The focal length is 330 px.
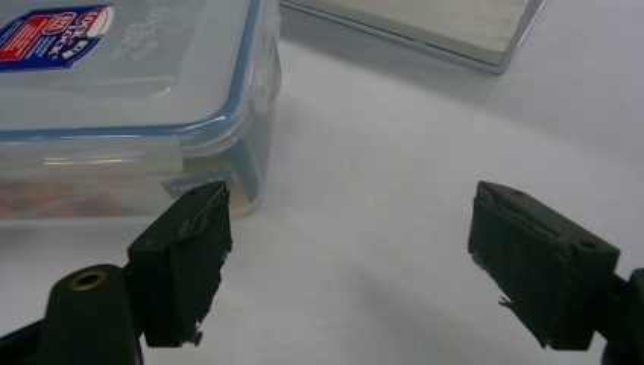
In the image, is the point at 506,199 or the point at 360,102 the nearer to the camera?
the point at 506,199

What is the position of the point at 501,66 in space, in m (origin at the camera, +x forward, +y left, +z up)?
(0.213, -0.117, 0.075)

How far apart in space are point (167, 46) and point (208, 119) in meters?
0.053

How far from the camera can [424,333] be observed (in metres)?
0.134

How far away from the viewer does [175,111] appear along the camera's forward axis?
12.0 cm

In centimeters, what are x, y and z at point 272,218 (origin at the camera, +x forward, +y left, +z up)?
(16.6, 2.5, -1.8)

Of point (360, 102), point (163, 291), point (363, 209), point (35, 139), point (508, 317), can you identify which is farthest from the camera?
point (360, 102)

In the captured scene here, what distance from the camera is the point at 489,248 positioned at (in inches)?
3.37

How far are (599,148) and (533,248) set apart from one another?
0.518 ft

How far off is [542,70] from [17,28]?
0.977 ft

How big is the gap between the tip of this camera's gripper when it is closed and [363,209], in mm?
56

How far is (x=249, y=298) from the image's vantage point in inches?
5.71

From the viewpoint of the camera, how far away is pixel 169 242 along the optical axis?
6.5 cm

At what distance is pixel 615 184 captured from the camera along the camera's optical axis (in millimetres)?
167

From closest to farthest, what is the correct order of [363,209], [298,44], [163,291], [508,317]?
[163,291] → [508,317] → [363,209] → [298,44]

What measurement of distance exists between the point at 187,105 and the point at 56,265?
0.112m

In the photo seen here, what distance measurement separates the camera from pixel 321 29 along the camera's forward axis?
0.255m

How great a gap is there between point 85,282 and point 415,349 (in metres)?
0.117

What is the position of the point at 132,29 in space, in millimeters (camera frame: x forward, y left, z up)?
(150, 86, 70)

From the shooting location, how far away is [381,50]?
0.236 m

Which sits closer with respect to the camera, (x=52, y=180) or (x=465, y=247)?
(x=52, y=180)

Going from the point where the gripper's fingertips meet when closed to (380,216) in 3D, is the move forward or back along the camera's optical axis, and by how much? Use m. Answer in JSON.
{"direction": "forward", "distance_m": 0.052}

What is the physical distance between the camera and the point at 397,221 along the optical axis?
0.532 ft

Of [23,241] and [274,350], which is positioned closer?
[274,350]

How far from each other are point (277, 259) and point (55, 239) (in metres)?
0.116

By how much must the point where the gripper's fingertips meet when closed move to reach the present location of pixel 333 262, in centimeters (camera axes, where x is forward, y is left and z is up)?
(4.0, 0.3, -3.0)

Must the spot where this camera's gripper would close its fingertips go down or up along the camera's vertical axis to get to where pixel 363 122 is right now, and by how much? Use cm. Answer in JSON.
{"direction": "up", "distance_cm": 4.2}
